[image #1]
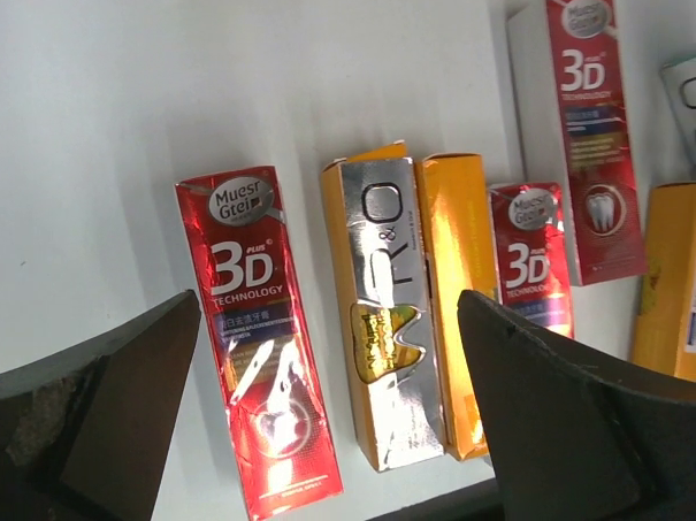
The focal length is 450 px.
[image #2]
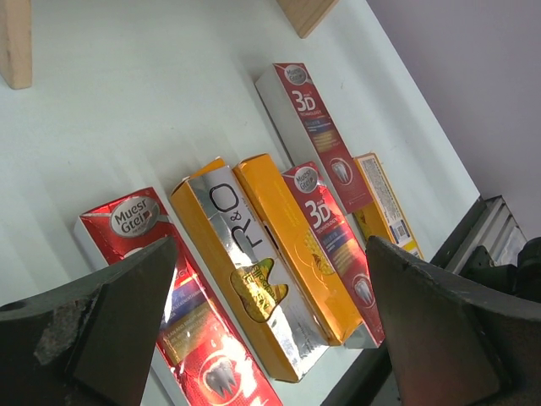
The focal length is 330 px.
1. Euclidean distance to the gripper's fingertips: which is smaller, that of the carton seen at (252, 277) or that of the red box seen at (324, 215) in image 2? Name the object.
carton
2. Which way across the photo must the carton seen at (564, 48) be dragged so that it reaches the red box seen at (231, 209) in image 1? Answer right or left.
left
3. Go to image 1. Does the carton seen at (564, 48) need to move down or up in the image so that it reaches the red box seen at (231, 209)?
down
